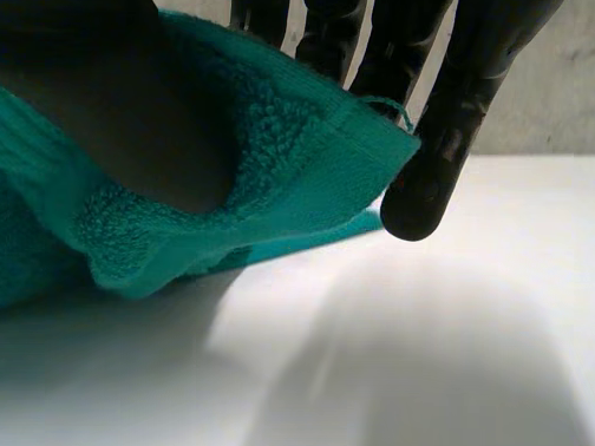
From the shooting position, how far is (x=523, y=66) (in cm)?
53.7

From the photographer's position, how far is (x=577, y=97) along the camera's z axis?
0.54 meters

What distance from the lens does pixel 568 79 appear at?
0.53 metres

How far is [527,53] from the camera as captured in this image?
0.53 meters

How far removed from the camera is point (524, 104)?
54.9 centimetres

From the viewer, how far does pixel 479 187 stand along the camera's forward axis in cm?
45.2

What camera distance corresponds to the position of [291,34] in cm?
58.8
